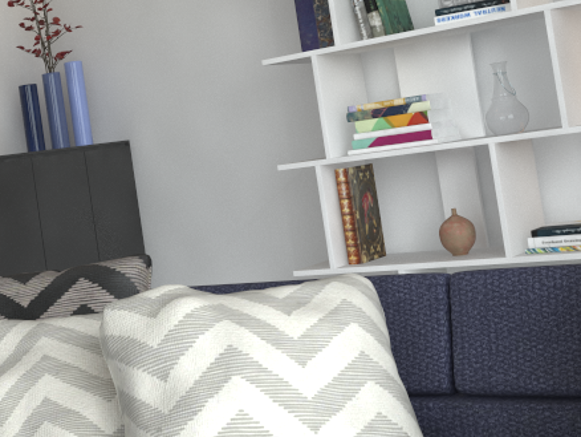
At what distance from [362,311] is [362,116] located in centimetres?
221

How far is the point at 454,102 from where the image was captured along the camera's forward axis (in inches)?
153

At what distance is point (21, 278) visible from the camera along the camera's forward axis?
6.39 feet

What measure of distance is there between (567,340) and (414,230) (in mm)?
2506

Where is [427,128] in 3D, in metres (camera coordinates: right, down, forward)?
(0.43, -0.28, 3.71)

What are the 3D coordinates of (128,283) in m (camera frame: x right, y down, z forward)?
(-0.27, 0.11, 1.93)

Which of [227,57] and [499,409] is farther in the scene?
[227,57]

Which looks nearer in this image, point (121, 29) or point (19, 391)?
point (19, 391)

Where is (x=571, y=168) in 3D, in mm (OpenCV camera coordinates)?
(871, -162, 3751)

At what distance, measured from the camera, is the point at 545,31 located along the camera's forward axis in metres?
3.73

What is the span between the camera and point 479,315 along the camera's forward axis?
5.39ft

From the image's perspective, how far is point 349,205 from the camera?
154 inches

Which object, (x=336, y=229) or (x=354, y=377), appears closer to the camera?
(x=354, y=377)

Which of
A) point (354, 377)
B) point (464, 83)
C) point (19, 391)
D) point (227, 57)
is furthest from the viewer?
point (227, 57)

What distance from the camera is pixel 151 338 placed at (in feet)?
5.12

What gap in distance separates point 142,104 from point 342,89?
103cm

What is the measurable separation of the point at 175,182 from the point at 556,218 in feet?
5.00

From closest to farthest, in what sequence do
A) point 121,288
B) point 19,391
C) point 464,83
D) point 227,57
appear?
point 19,391, point 121,288, point 464,83, point 227,57

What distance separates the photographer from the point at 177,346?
154cm

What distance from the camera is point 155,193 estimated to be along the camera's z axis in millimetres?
4667

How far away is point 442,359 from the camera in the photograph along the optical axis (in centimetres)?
167

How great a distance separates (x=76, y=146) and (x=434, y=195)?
1.37m

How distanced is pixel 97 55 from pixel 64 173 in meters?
0.64
